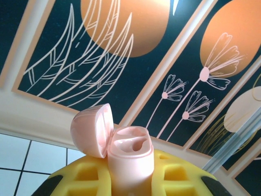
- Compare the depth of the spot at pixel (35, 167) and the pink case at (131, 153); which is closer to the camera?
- The pink case at (131, 153).
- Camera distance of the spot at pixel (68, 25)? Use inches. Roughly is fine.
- Depth: 15 inches.
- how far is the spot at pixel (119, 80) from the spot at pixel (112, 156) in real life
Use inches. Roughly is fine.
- Around 16 inches.
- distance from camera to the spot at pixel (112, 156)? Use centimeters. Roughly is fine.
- I'd say 7 centimeters.
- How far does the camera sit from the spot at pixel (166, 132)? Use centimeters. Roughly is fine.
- That's 64 centimeters.
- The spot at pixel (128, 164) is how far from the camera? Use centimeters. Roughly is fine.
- It's about 6 centimeters away.
